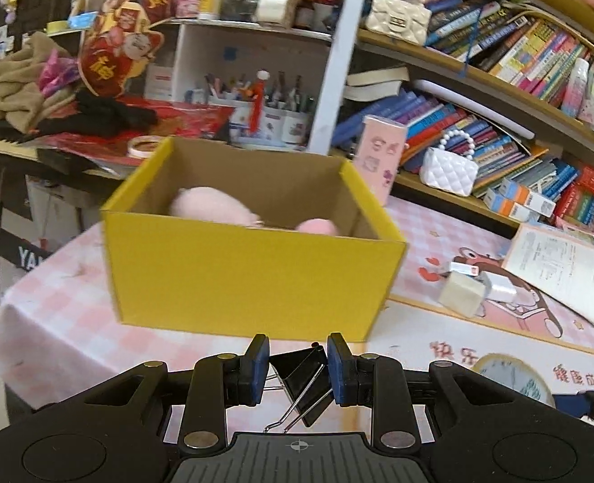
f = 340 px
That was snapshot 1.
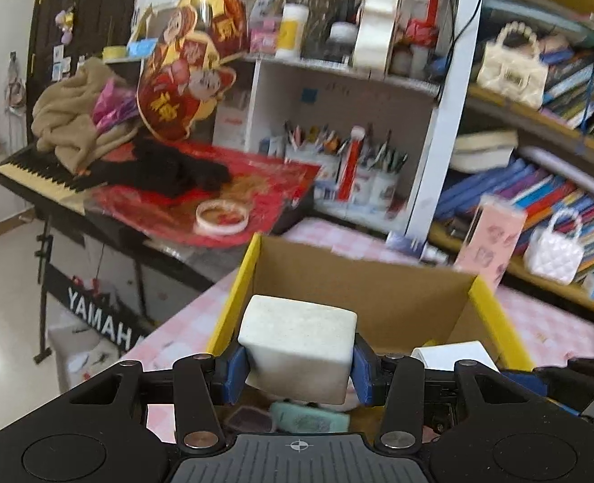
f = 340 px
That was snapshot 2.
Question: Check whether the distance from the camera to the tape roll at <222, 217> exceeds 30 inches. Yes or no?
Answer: no

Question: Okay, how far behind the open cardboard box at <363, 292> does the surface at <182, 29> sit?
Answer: Roughly 10.2 inches.

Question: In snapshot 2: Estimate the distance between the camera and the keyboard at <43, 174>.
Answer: Maybe 26.0 inches.

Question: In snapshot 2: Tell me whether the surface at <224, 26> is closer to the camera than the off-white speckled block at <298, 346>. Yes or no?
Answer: no

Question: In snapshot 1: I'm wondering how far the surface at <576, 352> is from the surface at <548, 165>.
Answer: 20.1 inches or so.

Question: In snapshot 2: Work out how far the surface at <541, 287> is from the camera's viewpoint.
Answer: The depth is 20.7 inches.

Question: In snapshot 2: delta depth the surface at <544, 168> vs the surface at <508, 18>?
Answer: About 4.4 inches.

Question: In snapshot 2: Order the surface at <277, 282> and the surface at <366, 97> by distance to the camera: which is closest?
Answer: The surface at <277, 282> is closer to the camera.

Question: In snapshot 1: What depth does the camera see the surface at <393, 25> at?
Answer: I'd say 21.8 inches.

